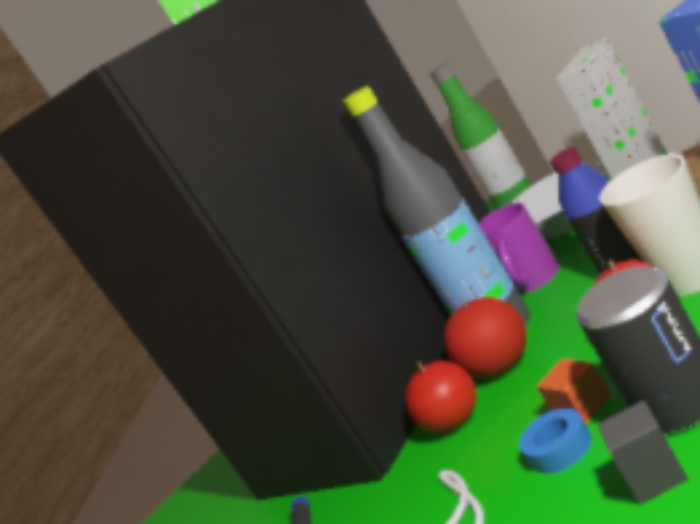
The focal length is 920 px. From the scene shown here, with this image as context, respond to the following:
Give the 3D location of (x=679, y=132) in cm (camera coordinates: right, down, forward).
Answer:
(49.8, -19.5, 134.8)

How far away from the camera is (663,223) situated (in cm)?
80.2

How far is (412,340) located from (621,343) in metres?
0.33

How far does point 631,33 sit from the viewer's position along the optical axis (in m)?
1.30

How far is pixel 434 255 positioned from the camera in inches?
36.97

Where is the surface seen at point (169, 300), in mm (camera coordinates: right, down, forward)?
(-168, 35, 869)

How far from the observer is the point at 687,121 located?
132.7 centimetres

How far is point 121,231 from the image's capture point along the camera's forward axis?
846 mm

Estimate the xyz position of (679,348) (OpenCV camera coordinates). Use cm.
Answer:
(23.9, 6.3, 65.5)

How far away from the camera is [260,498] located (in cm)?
97.9

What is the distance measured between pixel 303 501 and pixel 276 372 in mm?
133

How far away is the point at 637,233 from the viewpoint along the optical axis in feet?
2.69

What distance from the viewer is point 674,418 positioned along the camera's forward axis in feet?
2.20

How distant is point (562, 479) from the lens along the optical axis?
71.5 centimetres
